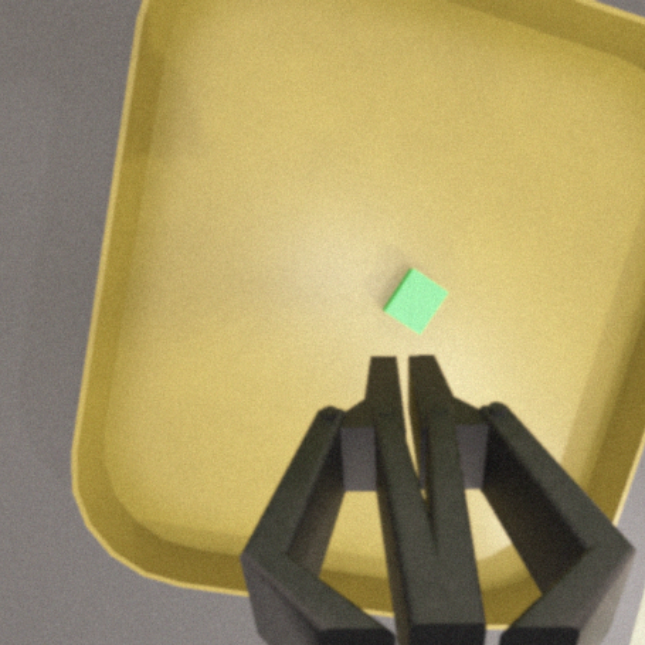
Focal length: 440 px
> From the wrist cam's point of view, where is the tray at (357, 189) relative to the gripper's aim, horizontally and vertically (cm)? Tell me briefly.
Move 1.7 cm left and 5.2 cm up to align with the tray at (357, 189).
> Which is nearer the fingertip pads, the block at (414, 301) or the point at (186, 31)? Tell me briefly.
The block at (414, 301) is closer.
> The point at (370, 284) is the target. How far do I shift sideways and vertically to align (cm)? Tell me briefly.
Jog 1.0 cm left and 0.5 cm up.
